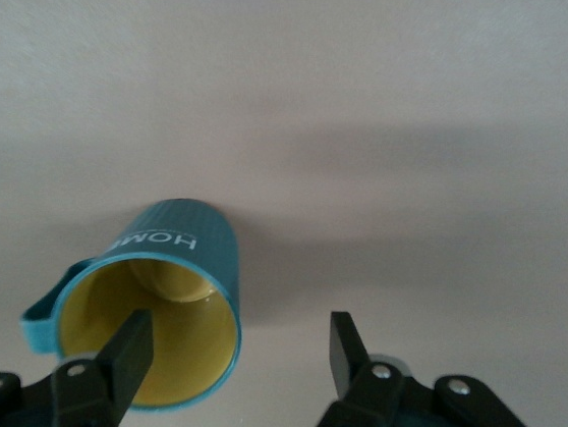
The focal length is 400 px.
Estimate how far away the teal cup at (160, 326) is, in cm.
18.8
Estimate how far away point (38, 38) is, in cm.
23.1
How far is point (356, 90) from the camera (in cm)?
24.6
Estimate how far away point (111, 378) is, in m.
0.116
